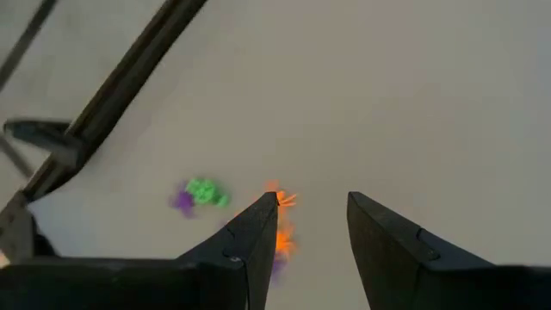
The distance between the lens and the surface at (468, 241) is 18.8 cm.
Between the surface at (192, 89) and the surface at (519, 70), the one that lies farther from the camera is the surface at (192, 89).
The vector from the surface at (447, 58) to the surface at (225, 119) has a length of 16.5 cm.
